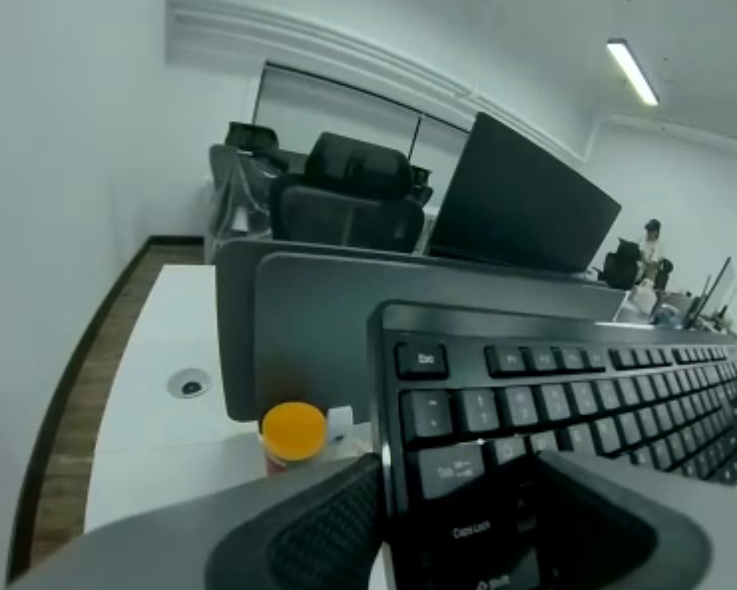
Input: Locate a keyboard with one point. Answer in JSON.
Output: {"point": [498, 513]}
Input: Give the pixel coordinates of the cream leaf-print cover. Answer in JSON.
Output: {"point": null}
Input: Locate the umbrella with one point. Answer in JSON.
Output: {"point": null}
